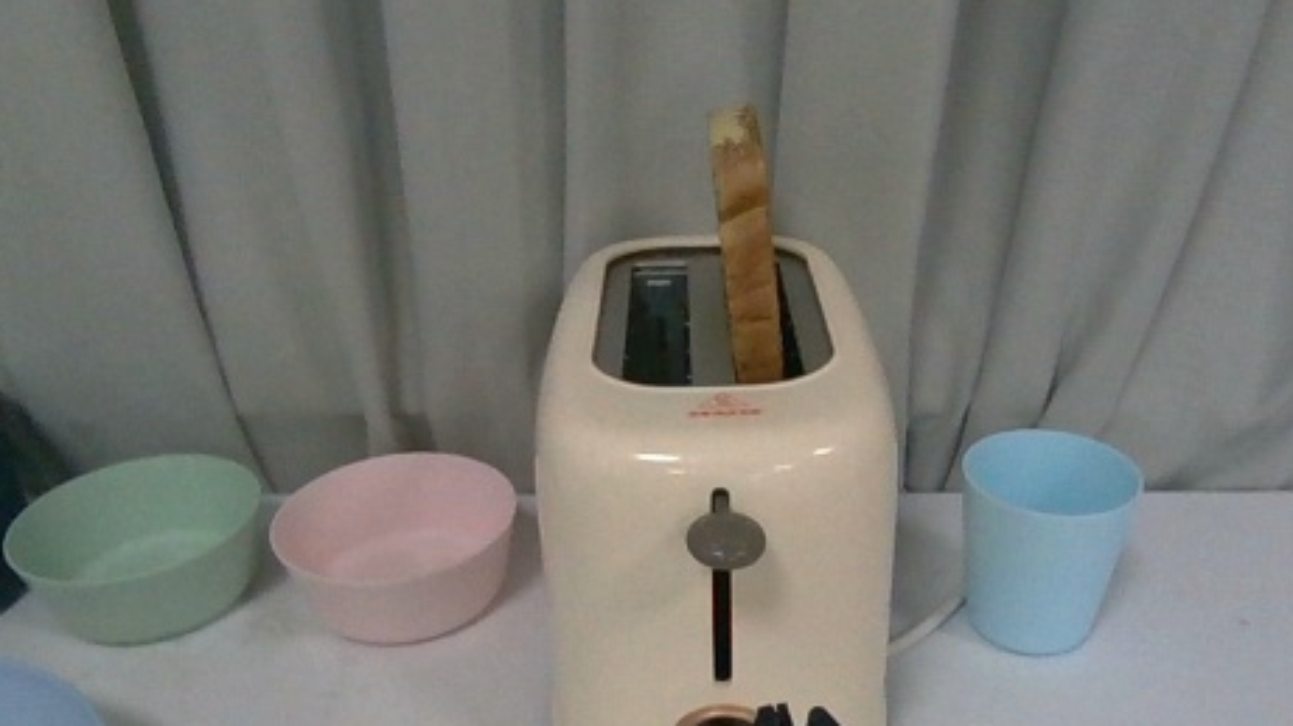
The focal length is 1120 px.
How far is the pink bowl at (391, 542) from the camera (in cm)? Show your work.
Actual size ≈ 11.2 cm
Edge pixels: (280, 557), (509, 541)
Size in pixels = √((509 − 280)² + (557 − 541)²) = 230 px
Depth = focal length × actual size ÷ size in pixels = 1120 × 11.2 ÷ 230 = 54.5 cm
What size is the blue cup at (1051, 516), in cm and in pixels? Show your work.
Actual size ≈ 10.2 cm
Edge pixels: (1051, 430), (1051, 651)
Size in pixels = 651 − 430 = 221 px
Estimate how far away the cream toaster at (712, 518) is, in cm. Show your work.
Actual size ≈ 12.2 cm
Edge pixels: (539, 518), (893, 518)
Size in pixels = 893 − 539 = 354 px
Depth = focal length × actual size ÷ size in pixels = 1120 × 12.2 ÷ 354 = 38.6 cm
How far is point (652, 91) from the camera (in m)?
0.496
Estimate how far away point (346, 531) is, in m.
0.583
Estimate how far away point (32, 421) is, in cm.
60.7
